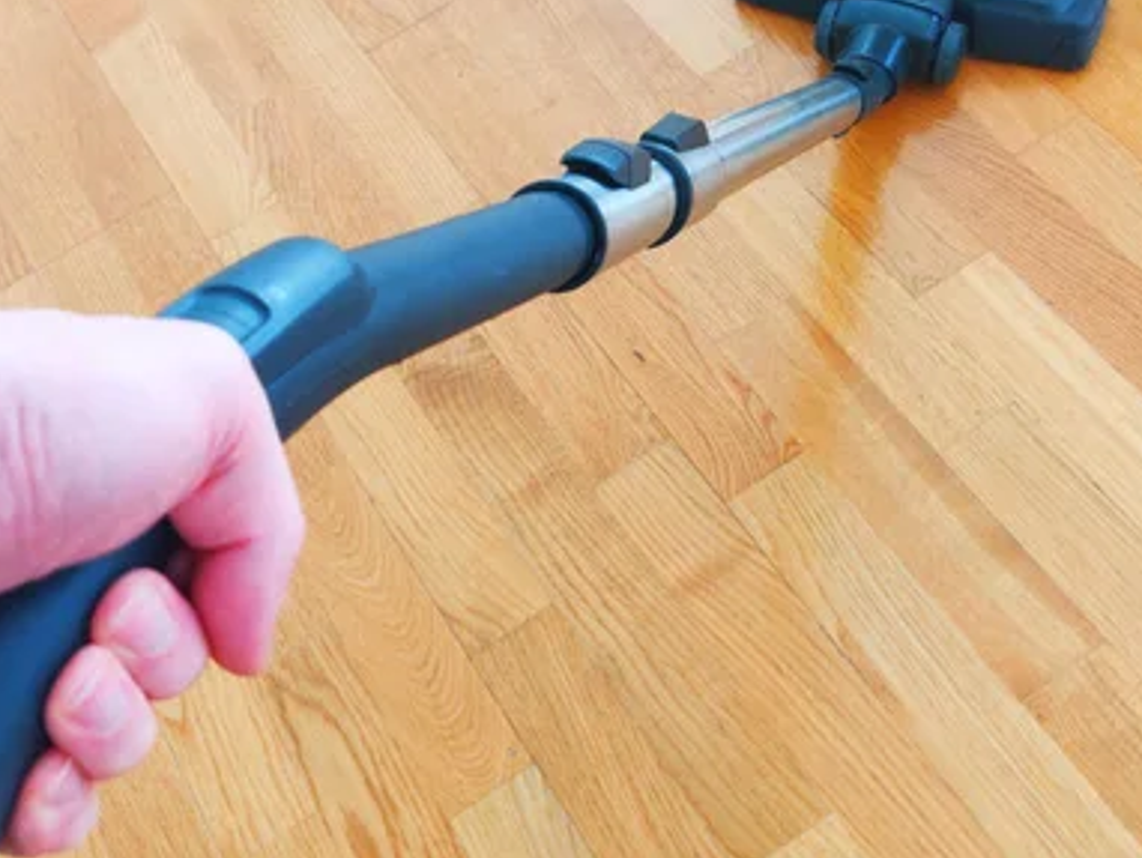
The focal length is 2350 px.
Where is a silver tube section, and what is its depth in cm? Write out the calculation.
Location: (713, 165)
Opposite edges: (584, 276), (856, 91)
Apparent size = √((856 - 584)² + (276 - 91)²) = 329 px
True size ≈ 17.0 cm
Distance from the camera = focal length × true size / apparent size = 2350 × 17.0 / 329 = 121.4 cm
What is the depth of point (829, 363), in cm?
128.9
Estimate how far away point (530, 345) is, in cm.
133.0
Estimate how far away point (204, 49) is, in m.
1.479
